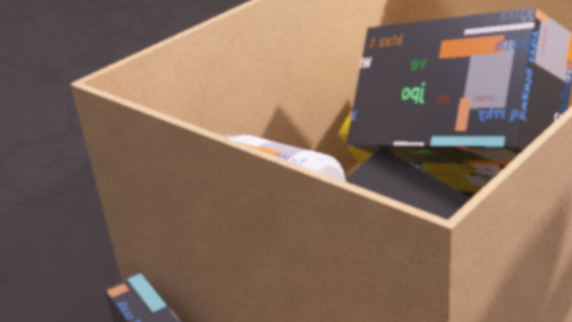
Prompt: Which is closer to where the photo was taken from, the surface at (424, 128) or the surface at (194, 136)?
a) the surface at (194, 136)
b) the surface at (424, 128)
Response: a

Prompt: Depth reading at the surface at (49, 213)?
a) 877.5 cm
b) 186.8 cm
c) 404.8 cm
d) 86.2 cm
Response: d

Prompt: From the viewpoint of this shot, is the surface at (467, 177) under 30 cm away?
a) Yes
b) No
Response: b

